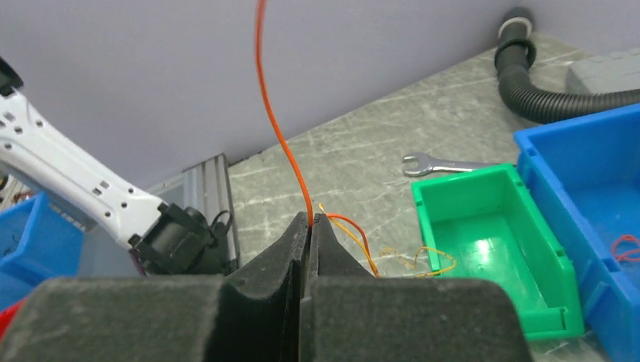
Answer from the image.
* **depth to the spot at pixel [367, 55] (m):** 0.667
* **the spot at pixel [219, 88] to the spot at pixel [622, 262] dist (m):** 0.633
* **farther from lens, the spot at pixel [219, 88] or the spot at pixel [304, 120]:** spot at pixel [304, 120]
